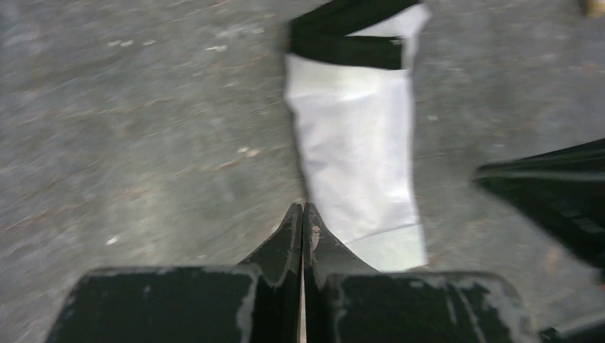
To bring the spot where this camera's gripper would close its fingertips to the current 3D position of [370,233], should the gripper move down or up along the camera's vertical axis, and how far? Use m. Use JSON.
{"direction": "down", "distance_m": 0.028}

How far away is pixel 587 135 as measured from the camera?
33.0 cm

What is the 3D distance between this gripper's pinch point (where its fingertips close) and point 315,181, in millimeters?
80

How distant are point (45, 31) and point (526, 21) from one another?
0.405m

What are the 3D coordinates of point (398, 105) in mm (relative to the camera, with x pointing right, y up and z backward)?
(71, 52, -241)

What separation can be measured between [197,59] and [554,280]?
1.311ft

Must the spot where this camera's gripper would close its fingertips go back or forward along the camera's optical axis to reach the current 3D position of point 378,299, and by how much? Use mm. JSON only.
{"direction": "back", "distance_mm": 118}

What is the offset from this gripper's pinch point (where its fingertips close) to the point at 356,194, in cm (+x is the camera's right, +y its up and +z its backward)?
(3.9, 0.2, -8.3)

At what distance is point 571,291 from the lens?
32.5cm

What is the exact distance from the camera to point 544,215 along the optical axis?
0.188 meters

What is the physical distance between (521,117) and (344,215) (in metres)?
0.217

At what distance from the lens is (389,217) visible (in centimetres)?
23.9

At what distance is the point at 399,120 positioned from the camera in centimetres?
24.2

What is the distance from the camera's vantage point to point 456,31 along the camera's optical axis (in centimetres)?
28.0

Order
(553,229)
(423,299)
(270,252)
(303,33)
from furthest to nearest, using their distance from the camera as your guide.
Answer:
(303,33)
(553,229)
(270,252)
(423,299)

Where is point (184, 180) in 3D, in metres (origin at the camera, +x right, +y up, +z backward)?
(-0.086, -0.006, -0.216)

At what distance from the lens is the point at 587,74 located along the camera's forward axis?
329 mm

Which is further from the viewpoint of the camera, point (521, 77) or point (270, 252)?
point (521, 77)

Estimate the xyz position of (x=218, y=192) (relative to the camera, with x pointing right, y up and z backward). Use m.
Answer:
(-0.064, -0.014, -0.222)

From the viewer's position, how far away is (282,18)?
235 millimetres

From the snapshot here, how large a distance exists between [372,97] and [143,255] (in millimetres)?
198

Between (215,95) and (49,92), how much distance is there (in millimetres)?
101

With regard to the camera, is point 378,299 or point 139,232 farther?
point 139,232

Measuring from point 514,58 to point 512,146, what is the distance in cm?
8.7

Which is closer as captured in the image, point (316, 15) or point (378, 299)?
point (378, 299)

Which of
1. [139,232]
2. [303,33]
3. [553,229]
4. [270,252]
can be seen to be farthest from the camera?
[303,33]

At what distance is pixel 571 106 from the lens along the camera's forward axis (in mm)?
323
